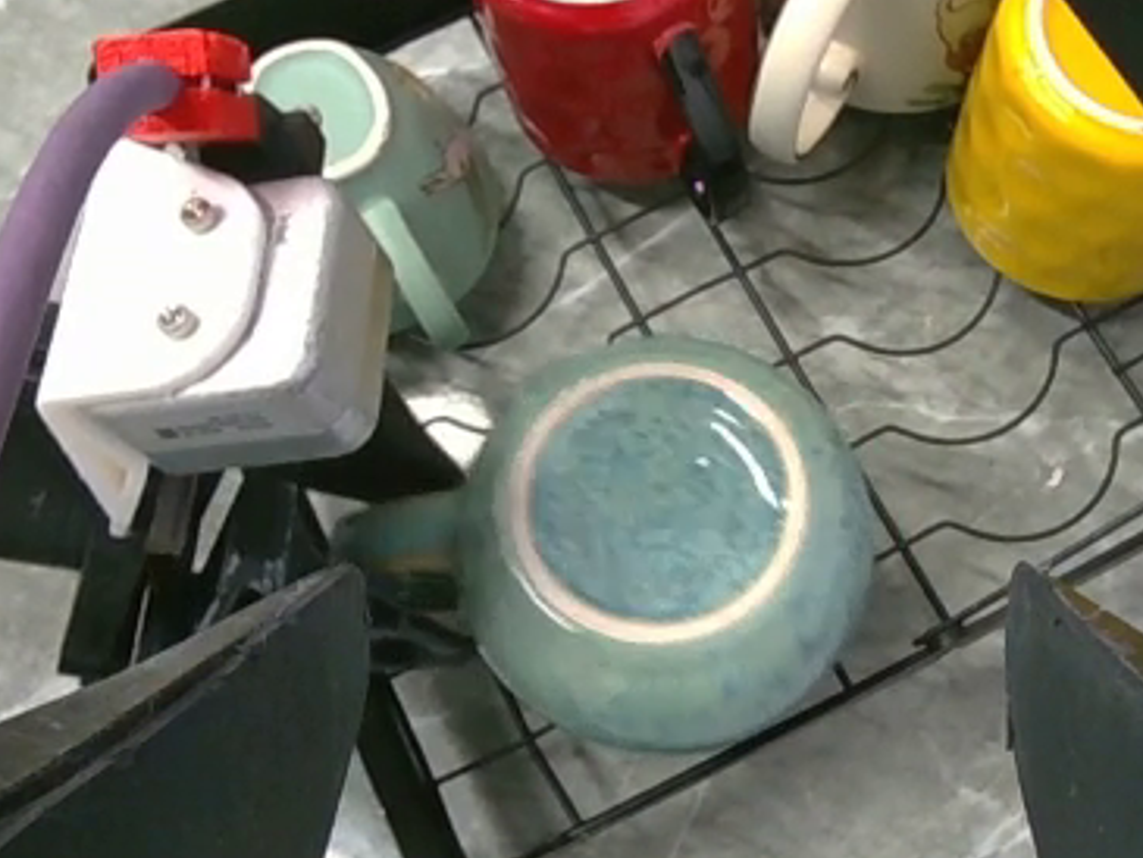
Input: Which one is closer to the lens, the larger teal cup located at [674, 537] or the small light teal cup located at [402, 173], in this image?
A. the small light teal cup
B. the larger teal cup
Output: B.
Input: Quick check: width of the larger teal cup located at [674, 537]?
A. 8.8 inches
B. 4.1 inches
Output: B.
